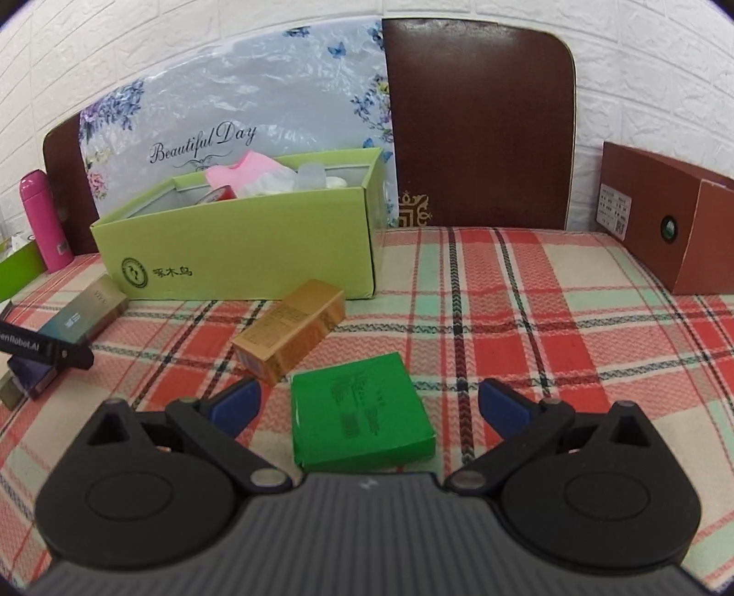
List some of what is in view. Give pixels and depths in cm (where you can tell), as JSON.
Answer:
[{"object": "gold box", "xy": [294, 330], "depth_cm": 20.8}, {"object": "flat green box", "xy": [363, 417], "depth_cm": 15.5}, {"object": "brown carton", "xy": [665, 229]}]

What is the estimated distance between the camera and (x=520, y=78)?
0.932ft

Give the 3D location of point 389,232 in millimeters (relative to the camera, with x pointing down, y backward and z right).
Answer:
(-73, -370, 22)

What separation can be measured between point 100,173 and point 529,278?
599 millimetres

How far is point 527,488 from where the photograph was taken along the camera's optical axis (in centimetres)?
5.0

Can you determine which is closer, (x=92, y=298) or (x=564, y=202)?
(x=92, y=298)

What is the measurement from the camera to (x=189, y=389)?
19.5 cm

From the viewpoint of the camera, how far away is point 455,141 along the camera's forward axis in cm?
33.5

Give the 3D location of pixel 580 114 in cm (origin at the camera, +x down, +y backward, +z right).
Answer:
(-22.2, -30.9, 25.5)

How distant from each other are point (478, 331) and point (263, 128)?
320 millimetres

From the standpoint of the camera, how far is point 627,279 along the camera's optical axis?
0.817 ft

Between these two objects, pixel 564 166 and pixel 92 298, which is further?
pixel 564 166

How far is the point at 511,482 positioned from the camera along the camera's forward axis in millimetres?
53

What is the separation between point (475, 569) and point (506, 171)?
0.384 meters

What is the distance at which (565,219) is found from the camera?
0.358 metres

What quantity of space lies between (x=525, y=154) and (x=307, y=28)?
0.281 m

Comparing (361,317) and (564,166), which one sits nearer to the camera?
(361,317)

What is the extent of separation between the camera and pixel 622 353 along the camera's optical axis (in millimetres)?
186
